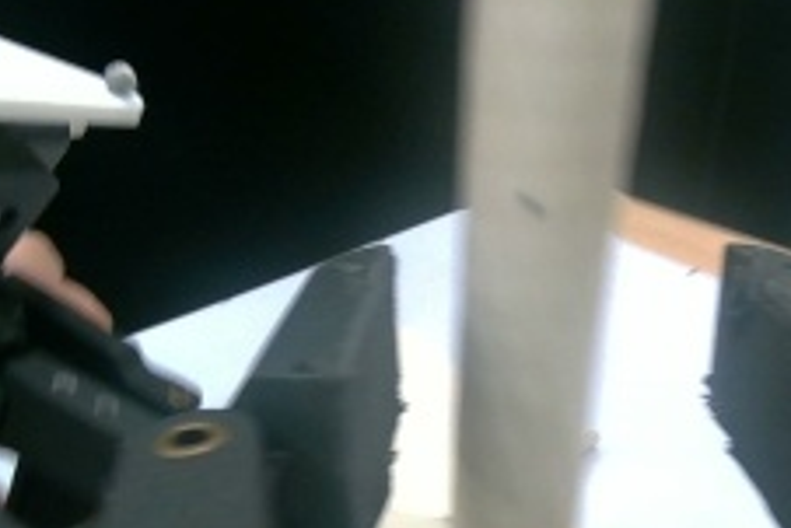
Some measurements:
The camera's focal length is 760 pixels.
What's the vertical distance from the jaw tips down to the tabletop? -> 17.3 centimeters.
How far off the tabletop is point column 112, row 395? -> 14.0 centimeters.
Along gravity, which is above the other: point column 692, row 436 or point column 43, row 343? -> Point column 43, row 343.
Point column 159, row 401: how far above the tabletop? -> 13.9 centimeters.
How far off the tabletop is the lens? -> 23.4 centimeters.
